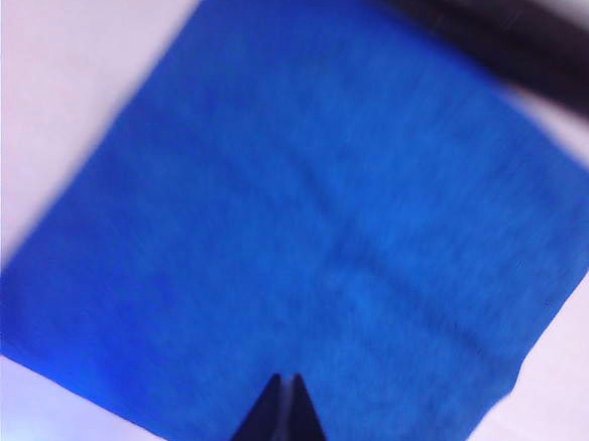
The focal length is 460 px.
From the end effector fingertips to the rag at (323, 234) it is 7.3 in.
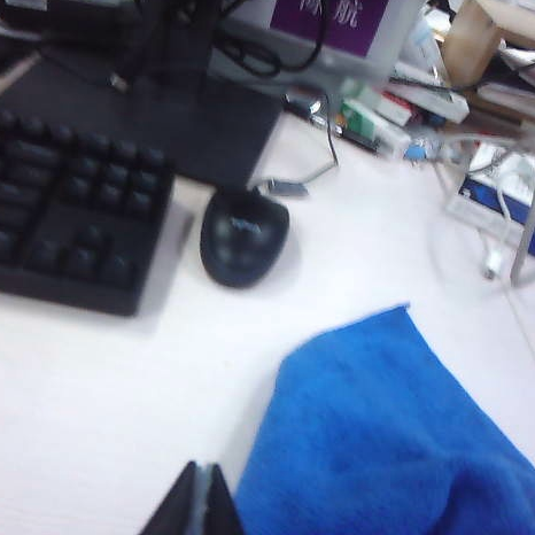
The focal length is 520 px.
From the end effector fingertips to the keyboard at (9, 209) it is 10.0 in.
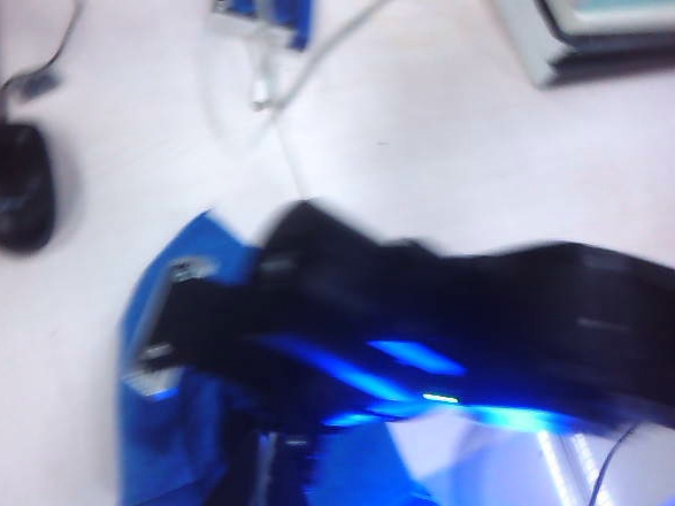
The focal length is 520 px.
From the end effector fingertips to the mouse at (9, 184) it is 14.1 in.
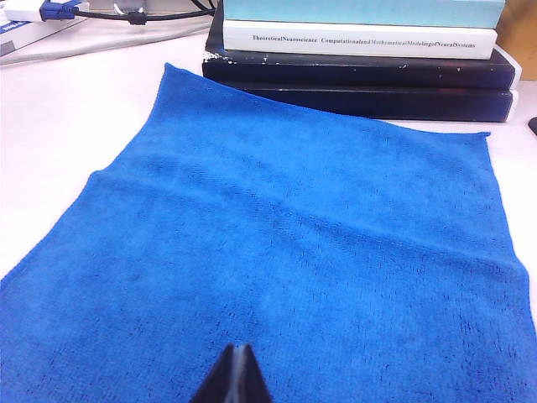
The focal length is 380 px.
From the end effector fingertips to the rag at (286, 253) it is 6.1 in.
